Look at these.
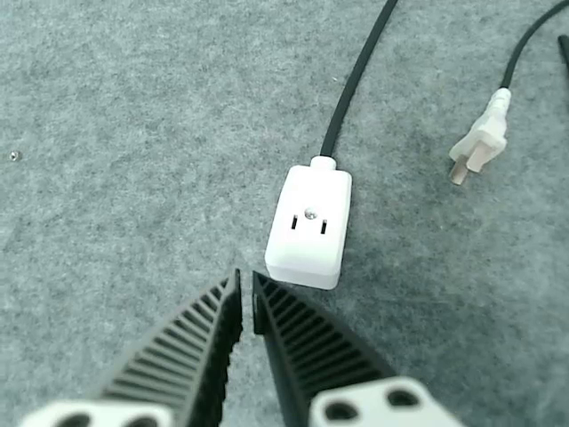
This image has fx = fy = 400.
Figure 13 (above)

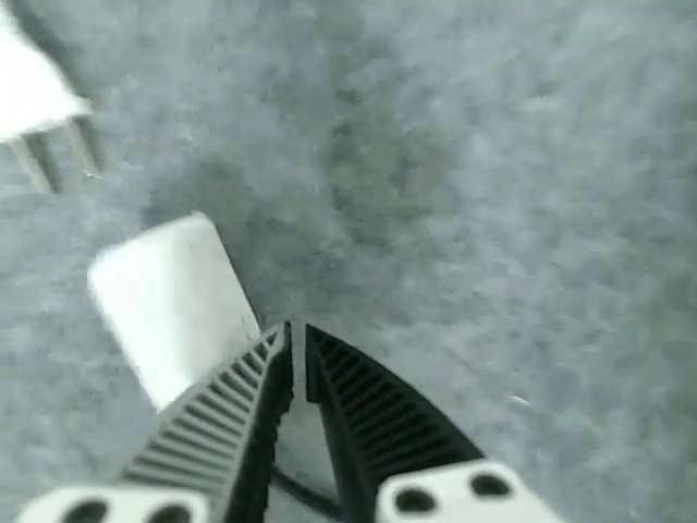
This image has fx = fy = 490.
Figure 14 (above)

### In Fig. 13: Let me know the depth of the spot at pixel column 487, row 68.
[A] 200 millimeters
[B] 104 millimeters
A

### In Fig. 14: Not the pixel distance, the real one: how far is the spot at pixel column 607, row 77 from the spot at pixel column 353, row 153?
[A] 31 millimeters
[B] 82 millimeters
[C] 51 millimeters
B

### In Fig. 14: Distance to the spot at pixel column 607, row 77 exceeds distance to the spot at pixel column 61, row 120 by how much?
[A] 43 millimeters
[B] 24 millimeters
B

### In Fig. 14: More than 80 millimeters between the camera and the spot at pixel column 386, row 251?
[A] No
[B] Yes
B

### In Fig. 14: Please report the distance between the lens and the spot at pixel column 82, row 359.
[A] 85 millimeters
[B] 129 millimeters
B

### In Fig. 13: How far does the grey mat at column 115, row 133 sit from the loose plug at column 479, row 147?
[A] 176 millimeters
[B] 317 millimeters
A

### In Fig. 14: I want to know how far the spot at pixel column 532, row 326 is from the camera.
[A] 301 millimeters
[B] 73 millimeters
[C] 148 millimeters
C

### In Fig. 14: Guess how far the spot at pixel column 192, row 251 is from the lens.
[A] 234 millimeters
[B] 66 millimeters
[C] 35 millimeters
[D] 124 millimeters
D

